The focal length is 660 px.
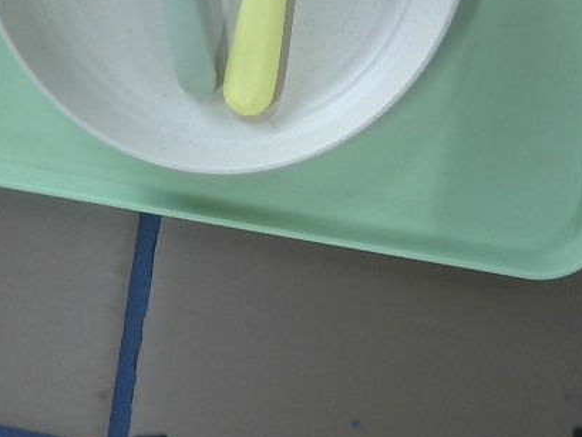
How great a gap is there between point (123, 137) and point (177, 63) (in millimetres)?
39

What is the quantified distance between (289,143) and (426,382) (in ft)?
0.427

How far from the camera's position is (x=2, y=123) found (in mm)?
304

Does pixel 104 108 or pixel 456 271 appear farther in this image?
pixel 456 271

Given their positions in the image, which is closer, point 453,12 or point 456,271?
point 453,12

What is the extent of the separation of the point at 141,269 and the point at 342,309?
9.5cm

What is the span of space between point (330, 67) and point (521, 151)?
9.3 cm

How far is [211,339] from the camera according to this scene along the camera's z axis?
0.314 m

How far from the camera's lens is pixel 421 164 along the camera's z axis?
0.295 metres

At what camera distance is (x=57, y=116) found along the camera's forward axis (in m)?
0.302

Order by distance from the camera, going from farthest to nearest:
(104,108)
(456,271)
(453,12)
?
(456,271)
(104,108)
(453,12)

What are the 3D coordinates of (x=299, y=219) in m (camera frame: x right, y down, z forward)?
(0.004, 0.001, 0.298)

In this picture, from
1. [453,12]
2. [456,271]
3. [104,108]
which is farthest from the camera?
[456,271]

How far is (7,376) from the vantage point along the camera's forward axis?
32.2 centimetres

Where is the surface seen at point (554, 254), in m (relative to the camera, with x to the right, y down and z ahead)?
(0.117, 0.016, 0.291)

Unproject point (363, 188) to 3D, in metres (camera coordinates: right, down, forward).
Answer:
(0.033, -0.014, 0.298)

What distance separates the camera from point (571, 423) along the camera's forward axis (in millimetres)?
309

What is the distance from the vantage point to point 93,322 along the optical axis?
0.316 meters

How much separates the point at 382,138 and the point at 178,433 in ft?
0.559

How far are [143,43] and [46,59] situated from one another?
0.041 meters

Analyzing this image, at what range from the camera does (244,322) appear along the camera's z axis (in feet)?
1.022

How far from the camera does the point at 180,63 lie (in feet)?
0.917

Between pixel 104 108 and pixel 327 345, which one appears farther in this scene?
pixel 327 345
